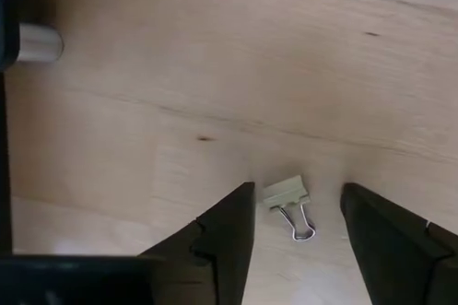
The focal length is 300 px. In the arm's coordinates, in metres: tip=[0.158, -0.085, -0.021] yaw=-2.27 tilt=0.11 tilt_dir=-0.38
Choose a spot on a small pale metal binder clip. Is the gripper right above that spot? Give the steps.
Small pale metal binder clip: pixel (290, 205)
Going straight down, the gripper lands at: (292, 194)
Error right in the picture ≈ -0.001 m
Error up in the picture ≈ -0.003 m
Picture right, in the arm's axes = (cos(yaw), sin(yaw)) = (cos(-2.27), sin(-2.27)) = (-0.644, -0.765)
Picture up, in the arm's axes = (-sin(yaw), cos(yaw)) = (0.765, -0.644)
Move = error right × picture right + error up × picture up = -0.001 × (-0.644, -0.765) + (-0.003) × (0.765, -0.644) = (-0.002, 0.003) m
New position = tip + move = (0.158, -0.085) + (-0.002, 0.003) = (0.156, -0.082) m
Length of the move = √((-0.002)² + 0.003²) = 0.004 m
Lined up (within 0.02 m)? 0.004 < 0.02, so yes
